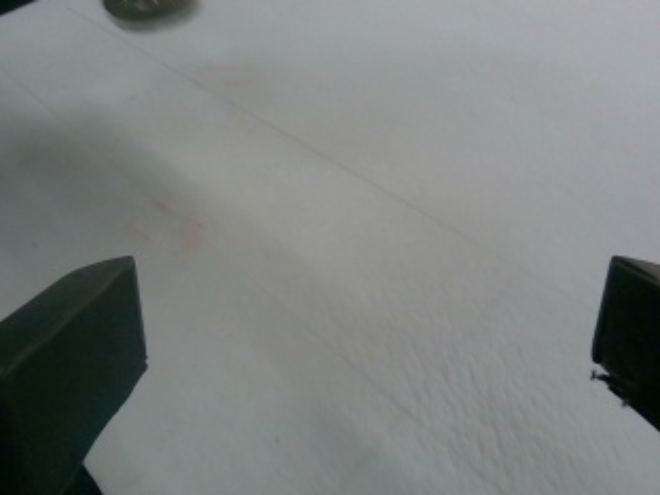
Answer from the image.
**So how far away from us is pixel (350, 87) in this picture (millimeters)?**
331 mm.

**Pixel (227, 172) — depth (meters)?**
0.29 m.

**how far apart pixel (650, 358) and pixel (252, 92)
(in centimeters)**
32 cm.

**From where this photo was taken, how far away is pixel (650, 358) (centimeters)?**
8 cm.

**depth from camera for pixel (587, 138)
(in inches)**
11 in.

